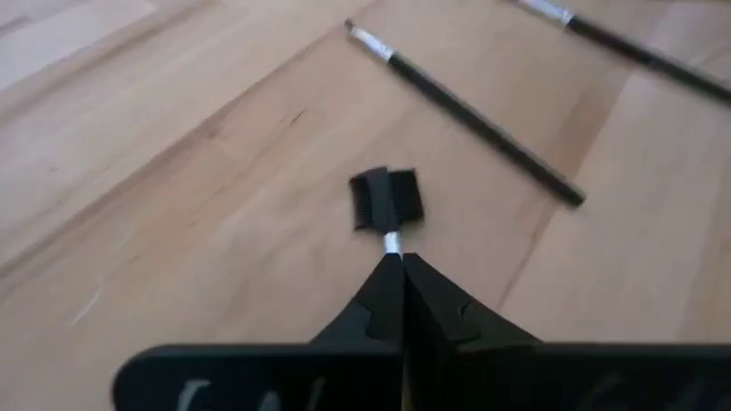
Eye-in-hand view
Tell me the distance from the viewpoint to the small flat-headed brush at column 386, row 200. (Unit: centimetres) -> about 13.0 cm
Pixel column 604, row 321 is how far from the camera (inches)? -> about 4.6 in
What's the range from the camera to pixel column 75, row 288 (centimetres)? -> about 11.5 cm
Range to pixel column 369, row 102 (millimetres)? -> about 164 mm
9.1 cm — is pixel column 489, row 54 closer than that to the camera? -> no
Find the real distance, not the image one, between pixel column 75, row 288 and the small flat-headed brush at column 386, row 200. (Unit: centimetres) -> about 10.3 cm
